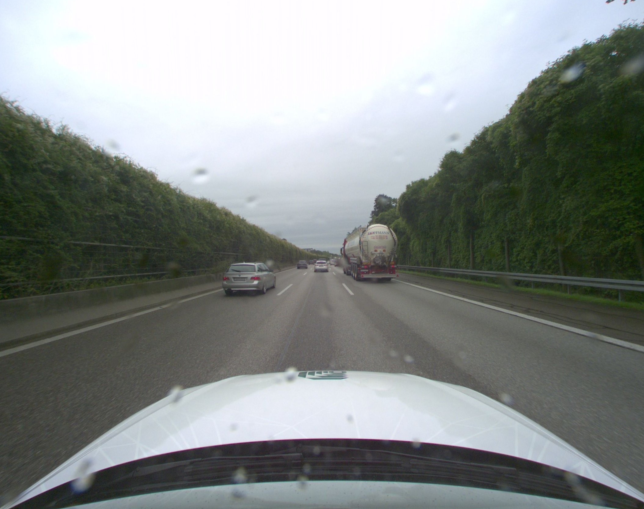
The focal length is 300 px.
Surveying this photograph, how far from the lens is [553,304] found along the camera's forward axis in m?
9.50

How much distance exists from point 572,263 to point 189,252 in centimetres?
1805

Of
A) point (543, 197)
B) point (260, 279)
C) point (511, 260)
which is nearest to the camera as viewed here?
point (260, 279)

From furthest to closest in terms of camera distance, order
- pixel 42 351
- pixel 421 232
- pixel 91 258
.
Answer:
pixel 421 232, pixel 91 258, pixel 42 351

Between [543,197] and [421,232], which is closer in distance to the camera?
[543,197]

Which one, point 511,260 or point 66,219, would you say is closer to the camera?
point 66,219

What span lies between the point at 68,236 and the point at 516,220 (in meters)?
19.5

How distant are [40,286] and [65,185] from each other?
285 cm

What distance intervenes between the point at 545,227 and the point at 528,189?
7.46ft

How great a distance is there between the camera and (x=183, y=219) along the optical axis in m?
13.5

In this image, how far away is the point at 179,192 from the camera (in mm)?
13713

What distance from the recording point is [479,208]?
19.2 meters

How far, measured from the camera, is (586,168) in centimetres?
1102

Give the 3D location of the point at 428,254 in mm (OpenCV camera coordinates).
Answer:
(11392, 46, 31849)

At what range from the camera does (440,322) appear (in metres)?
7.04

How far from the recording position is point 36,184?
6724 millimetres

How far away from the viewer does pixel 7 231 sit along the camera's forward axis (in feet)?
20.7

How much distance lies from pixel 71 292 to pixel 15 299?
1278 millimetres

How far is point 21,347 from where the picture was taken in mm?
5337

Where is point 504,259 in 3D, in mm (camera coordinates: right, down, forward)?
(11373, 345, 18695)

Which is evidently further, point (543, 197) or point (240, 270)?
point (543, 197)

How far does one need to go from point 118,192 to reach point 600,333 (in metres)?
13.2

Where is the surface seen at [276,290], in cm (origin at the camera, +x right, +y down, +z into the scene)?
(-235, 183, 1510)
